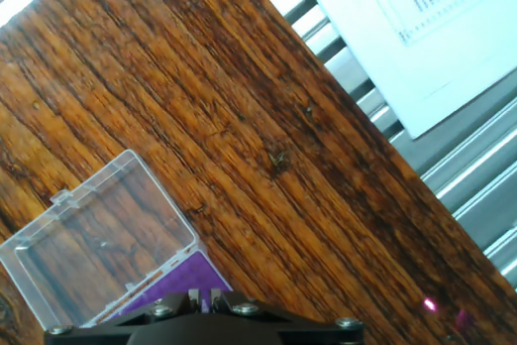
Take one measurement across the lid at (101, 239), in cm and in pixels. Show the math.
Physical size ~ 13.4 cm
Endpoints: (23, 296), (165, 193)
Size in pixels = sqrt((165 - 23)**2 + (296 - 193)**2) = 175 px
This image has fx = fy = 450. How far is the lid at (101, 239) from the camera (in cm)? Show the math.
Depth = focal length * physical size / size in pixels = 450 * 13.4 / 175 = 34.5 cm
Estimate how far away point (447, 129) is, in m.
0.35
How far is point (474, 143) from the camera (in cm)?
35.5
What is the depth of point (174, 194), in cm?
35.4
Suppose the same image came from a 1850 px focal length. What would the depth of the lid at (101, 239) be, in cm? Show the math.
Depth = focal length * physical size / size in pixels = 1850 * 13.4 / 175 = 141.7 cm
